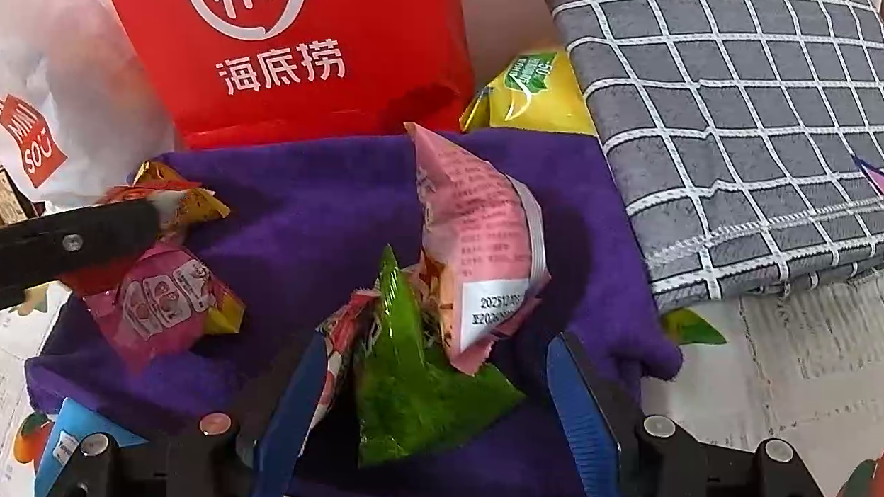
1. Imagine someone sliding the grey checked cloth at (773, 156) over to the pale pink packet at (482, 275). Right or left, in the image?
left
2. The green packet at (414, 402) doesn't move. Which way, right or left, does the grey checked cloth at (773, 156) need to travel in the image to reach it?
left
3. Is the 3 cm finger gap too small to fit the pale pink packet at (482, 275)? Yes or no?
yes
